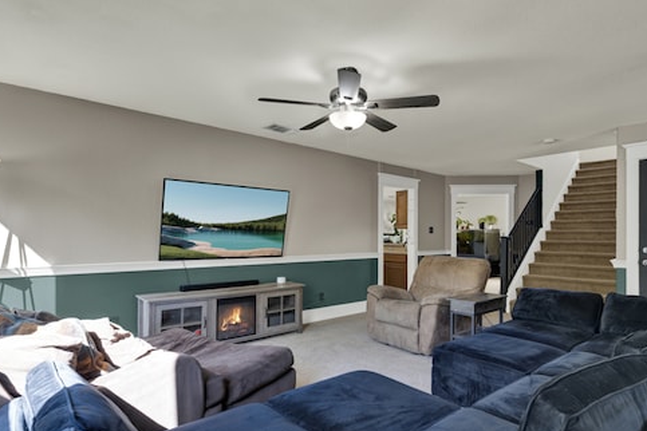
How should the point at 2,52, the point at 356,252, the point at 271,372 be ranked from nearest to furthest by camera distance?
the point at 271,372 < the point at 2,52 < the point at 356,252

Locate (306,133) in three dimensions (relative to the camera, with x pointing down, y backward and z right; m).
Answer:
(-1.00, -4.82, -0.20)

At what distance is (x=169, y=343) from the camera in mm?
2756

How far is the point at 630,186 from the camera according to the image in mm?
4179

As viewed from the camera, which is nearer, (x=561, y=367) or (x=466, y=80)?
(x=561, y=367)

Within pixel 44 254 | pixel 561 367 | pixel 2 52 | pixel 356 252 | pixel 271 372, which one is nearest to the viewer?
pixel 561 367

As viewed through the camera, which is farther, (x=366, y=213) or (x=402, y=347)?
(x=366, y=213)

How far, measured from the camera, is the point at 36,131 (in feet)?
11.9

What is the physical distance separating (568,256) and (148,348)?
588cm

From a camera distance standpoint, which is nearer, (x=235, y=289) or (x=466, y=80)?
(x=466, y=80)

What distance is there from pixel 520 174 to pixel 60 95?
24.8ft

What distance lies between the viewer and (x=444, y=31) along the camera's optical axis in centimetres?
240

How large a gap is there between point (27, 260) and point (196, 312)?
1507mm

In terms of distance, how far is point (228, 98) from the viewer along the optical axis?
3.66 meters

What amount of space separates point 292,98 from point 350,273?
319 cm

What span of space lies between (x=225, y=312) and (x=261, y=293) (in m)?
0.45

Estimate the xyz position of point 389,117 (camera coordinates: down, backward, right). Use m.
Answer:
(-1.03, -4.09, 0.70)

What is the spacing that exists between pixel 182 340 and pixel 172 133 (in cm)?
247

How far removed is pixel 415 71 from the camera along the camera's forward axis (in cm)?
296

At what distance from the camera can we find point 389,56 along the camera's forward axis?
2.74 meters

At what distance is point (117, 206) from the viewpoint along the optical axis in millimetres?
4004

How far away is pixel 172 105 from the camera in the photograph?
12.8 feet

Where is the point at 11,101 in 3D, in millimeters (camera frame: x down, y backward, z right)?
(-962, -3514, -2653)
